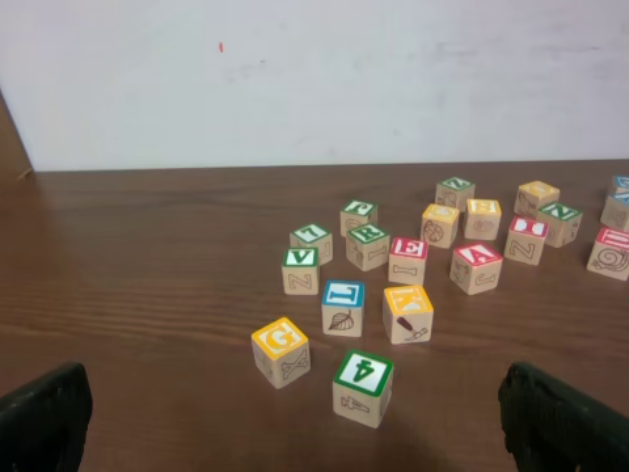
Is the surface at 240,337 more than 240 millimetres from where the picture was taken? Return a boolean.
True
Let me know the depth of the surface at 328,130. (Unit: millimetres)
Roughly 594 millimetres.
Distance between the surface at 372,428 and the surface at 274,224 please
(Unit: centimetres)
Roughly 26.7 centimetres in a straight line.
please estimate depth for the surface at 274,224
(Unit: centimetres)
That's 48.1 centimetres.
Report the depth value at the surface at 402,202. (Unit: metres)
0.510 metres or so.
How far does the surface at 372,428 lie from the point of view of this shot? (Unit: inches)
10.4 inches, roughly.
